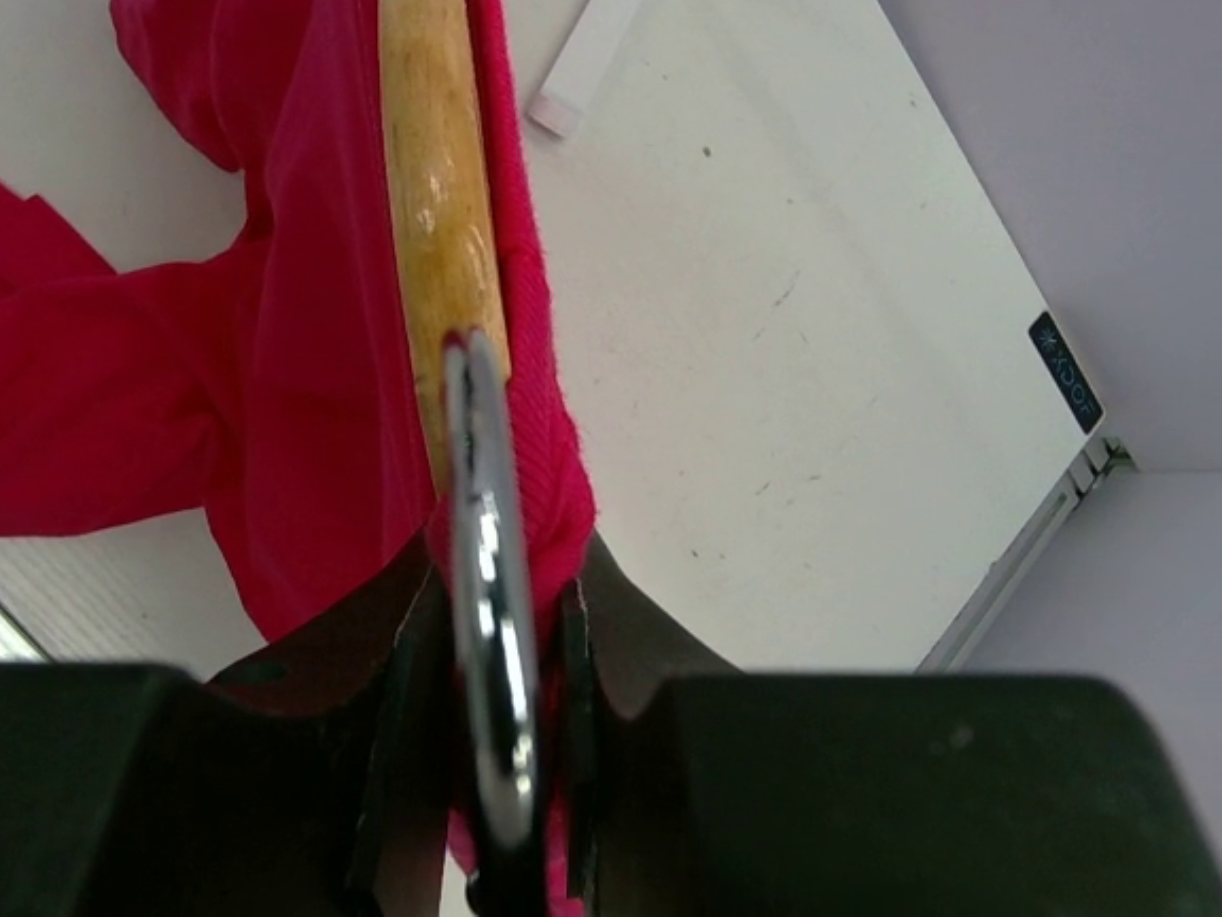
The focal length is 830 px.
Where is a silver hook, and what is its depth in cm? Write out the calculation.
Location: (491, 582)
Edge pixels: (465, 337), (516, 848)
Span in the image = sqrt((516 - 465)^2 + (848 - 337)^2) = 514 px
Physical span: about 5.4 cm
Depth = focal length * physical span / span in the image = 830 * 5.4 / 514 = 8.7 cm
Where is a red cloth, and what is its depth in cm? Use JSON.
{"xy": [56, 395], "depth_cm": 35.5}
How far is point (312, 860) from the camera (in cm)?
5.2
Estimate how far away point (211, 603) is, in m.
0.41
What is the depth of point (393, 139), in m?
0.10
